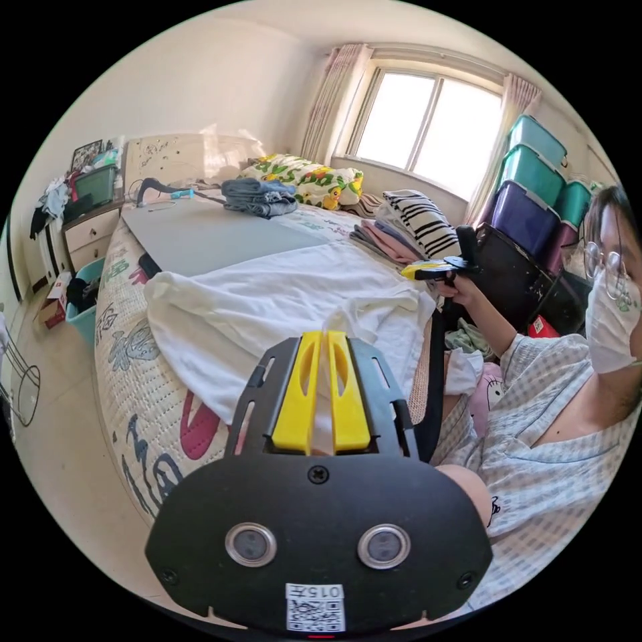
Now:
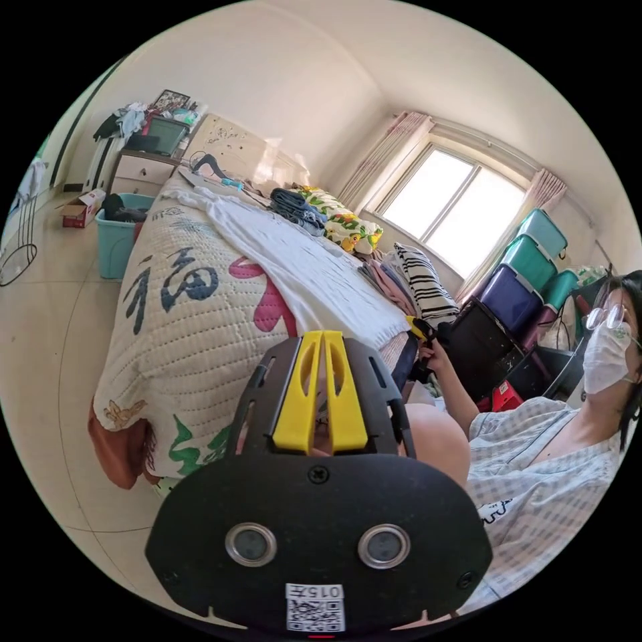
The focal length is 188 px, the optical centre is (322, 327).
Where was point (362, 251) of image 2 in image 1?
[348, 203]
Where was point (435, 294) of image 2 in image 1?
[449, 242]
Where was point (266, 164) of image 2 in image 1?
[211, 154]
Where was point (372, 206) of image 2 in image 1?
[341, 149]
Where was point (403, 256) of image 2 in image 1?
[398, 206]
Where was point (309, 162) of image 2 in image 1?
[255, 132]
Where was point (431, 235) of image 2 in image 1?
[416, 162]
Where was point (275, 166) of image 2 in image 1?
[223, 151]
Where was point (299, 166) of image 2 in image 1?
[248, 140]
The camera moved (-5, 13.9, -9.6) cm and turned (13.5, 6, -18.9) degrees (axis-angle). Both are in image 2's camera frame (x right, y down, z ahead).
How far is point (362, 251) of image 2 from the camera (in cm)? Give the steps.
In image 1: (348, 203)
Lens distortion: too large to triangulate
Estimated depth ≈ 173.8 cm
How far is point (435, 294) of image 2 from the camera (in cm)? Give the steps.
In image 1: (449, 242)
Lens distortion: too large to triangulate
Estimated depth ≈ 79.5 cm
